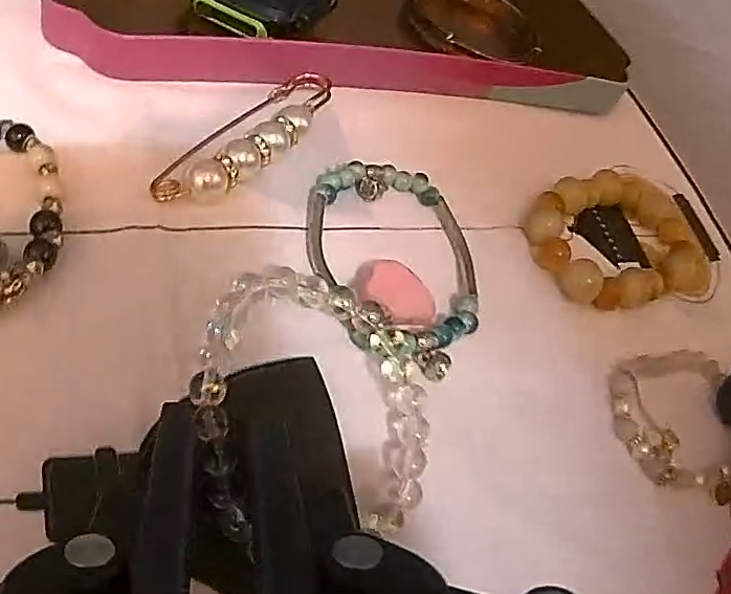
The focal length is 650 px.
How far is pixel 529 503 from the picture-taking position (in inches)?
5.92

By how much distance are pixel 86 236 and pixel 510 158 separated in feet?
0.481

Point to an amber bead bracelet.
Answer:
[618,237]

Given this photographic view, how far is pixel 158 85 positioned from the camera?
0.602 ft

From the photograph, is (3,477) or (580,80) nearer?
(3,477)

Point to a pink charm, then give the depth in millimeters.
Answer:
(399, 295), 170 millimeters

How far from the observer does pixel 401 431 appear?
14.9cm

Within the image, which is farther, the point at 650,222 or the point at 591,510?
the point at 650,222

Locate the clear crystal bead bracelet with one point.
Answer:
(309, 300)

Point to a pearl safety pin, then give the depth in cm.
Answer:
(246, 153), 17.9 cm

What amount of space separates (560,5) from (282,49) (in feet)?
0.620

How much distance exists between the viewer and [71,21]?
0.169 metres

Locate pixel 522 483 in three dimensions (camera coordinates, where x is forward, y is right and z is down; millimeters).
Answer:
(153, 40, 45)

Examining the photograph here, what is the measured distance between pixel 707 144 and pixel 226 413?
29.2cm

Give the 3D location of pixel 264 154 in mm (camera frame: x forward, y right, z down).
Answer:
(180, -28, -41)

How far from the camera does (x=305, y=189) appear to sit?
179 mm

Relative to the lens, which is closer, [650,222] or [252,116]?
[252,116]

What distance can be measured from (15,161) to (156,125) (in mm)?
43

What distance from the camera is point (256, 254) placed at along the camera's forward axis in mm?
161

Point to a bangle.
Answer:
[471,22]

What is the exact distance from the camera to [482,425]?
158mm

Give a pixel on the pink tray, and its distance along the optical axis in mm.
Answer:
[330, 61], 201 mm

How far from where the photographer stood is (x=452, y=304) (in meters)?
0.175
